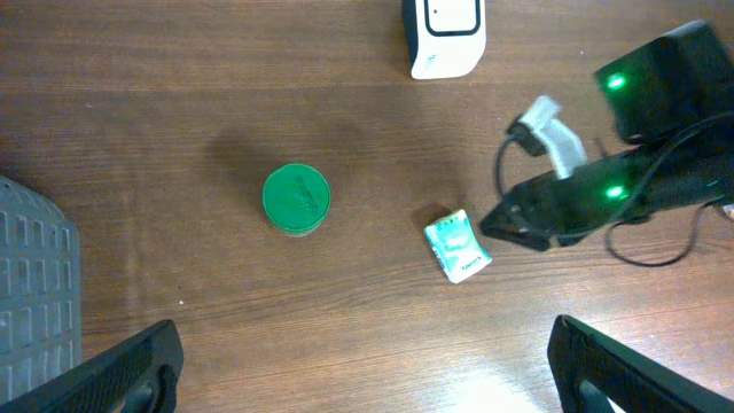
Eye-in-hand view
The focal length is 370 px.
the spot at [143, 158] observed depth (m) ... 0.417
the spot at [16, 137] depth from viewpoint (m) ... 0.394
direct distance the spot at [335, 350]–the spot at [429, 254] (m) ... 0.161
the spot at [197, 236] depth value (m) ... 0.415
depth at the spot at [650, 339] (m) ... 0.514
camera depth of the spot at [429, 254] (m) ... 0.468
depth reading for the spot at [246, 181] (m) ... 0.436
